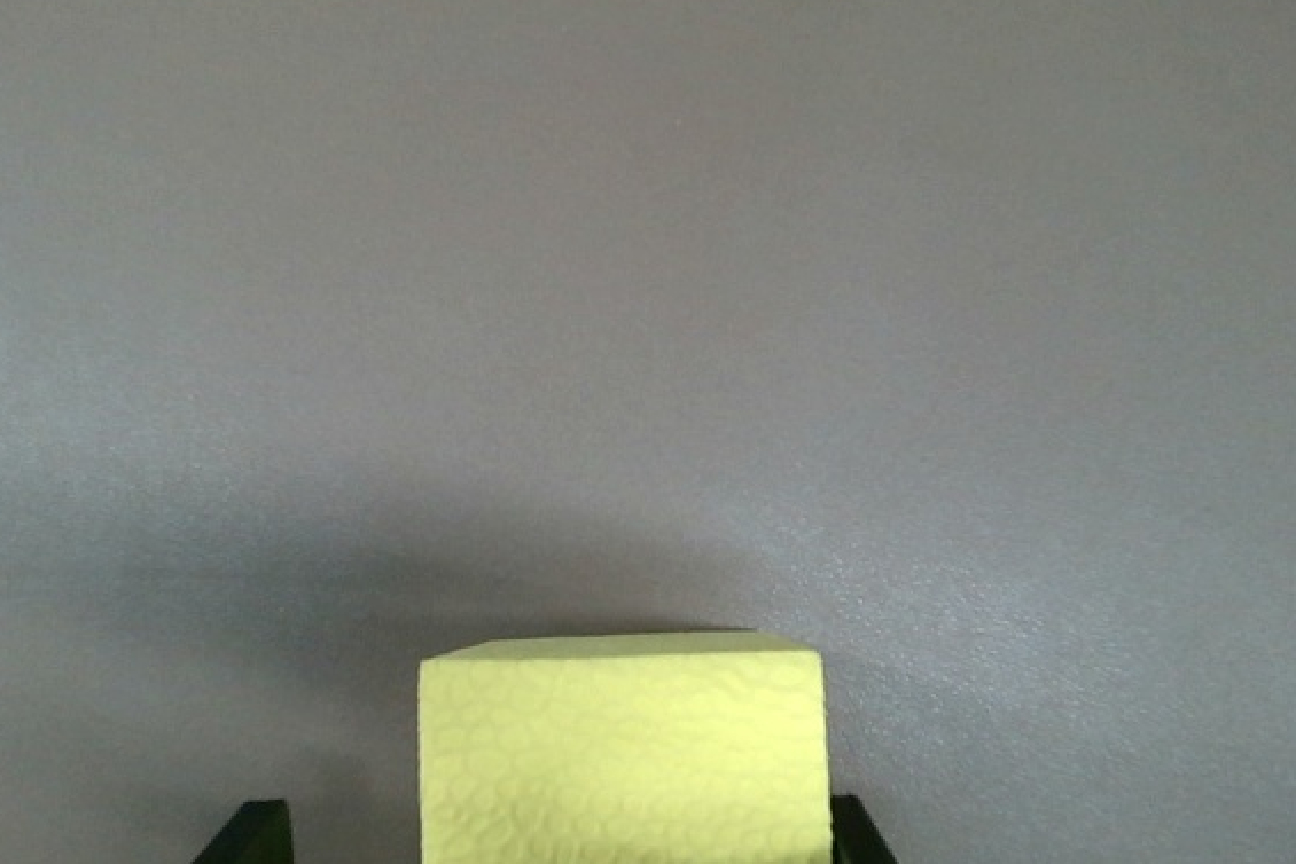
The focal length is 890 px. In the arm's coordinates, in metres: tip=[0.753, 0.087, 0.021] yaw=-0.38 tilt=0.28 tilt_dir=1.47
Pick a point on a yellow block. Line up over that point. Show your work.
Yellow block: pixel (625, 787)
Where the gripper would land: (555, 809)
Offset right in the picture ≈ 0.015 m
Offset up in the picture ≈ 0.010 m
Picture right, in the arm's axes = (cos(yaw), sin(yaw)) = (cos(-0.38), sin(-0.38)) = (0.929, -0.371)
Picture up, in the arm's axes = (-sin(yaw), cos(yaw)) = (0.371, 0.929)
Move = offset right × picture right + offset up × picture up = 0.015 × (0.929, -0.371) + 0.010 × (0.371, 0.929) = (0.018, 0.004) m
Target = tip + move = (0.753, 0.087) + (0.018, 0.004) = (0.771, 0.091) m
Length of the move = √(0.018² + 0.004²) = 0.018 m
Lined up already (within 0.02 m)? 0.018 < 0.02, so yes
